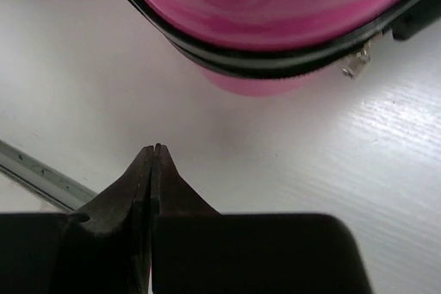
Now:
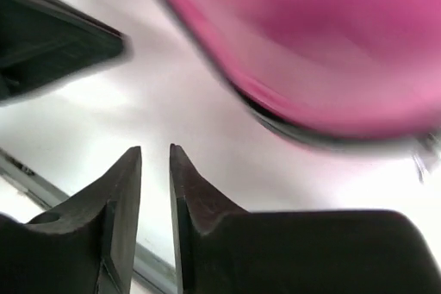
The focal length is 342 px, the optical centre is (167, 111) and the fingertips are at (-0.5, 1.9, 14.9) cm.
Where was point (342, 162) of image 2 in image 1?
[283, 96]
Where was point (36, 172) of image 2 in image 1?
out of view
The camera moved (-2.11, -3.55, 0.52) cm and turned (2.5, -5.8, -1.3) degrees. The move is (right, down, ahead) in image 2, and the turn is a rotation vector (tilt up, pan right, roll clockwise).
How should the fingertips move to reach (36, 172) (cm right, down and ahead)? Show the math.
In image 1: out of view, so can't triangulate
Depth ≈ 34.0 cm
Right of the camera = (x - centre x) * depth / focal length = (36 - 167) * 34.0 / 342 = -13.0 cm
Down from the camera = (y - centre y) * depth / focal length = (172 - 111) * 34.0 / 342 = 6.1 cm
Offset = (right, down, depth) - fingertips = (-13.0, 6.1, 34.0) - (-0.5, 1.9, 14.9) = (-12.5, 4.2, 19.1) cm
Would the fingertips close on that exact spot? no
